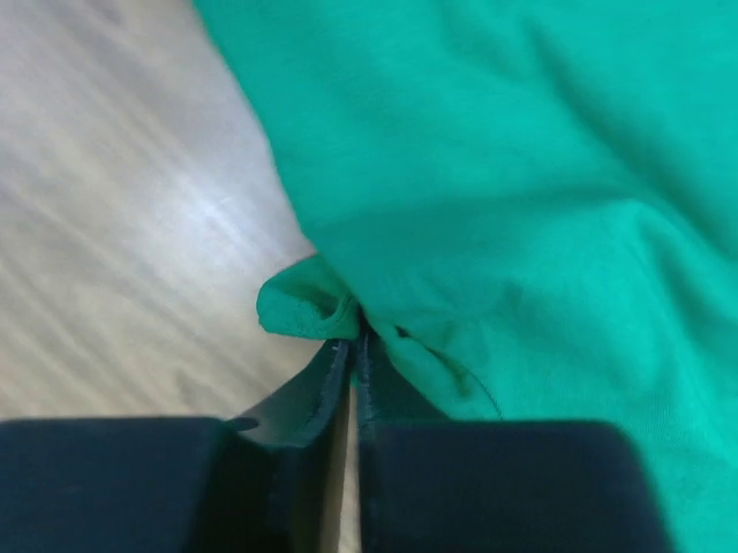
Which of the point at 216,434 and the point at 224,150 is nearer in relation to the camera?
the point at 216,434

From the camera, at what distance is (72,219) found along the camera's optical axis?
0.143m

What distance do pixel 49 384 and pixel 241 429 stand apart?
0.127 metres

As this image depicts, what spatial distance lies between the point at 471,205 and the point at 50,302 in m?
0.142

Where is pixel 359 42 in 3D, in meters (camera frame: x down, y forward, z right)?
(-0.069, 0.131, -0.004)

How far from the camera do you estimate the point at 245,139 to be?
0.139 meters

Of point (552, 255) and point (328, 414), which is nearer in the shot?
point (328, 414)

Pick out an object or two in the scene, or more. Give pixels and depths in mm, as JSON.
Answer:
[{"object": "green t-shirt", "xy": [302, 302], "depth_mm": 149}]

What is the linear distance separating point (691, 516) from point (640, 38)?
0.169 meters

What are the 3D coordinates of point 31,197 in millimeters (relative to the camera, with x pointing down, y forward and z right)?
(-26, 141, -106)

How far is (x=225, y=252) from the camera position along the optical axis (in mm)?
146

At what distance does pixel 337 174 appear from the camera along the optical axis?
0.466 ft

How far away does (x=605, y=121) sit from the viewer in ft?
0.455

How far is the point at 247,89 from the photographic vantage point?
0.135 meters

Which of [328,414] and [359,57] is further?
[359,57]

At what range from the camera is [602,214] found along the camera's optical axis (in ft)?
0.468

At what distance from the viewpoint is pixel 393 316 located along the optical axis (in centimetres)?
15.0

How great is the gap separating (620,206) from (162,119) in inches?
5.69
